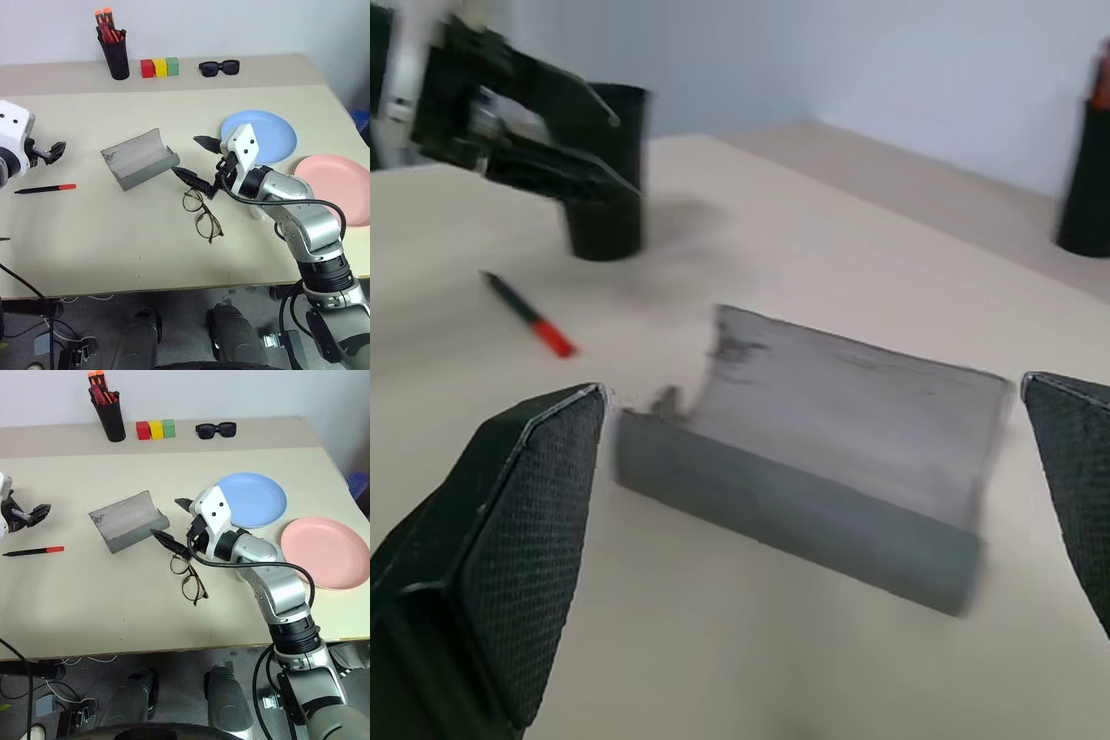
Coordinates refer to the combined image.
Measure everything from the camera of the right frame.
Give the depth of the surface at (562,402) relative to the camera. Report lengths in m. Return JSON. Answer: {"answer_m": 0.086}
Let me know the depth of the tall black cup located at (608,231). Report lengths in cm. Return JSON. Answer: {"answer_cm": 45.2}
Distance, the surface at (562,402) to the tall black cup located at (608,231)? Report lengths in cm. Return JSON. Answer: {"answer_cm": 38.8}
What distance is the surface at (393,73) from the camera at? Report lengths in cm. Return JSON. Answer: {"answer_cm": 25.2}
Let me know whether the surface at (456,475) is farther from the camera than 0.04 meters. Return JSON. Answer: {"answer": true}
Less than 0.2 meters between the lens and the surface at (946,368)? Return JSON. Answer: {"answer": false}
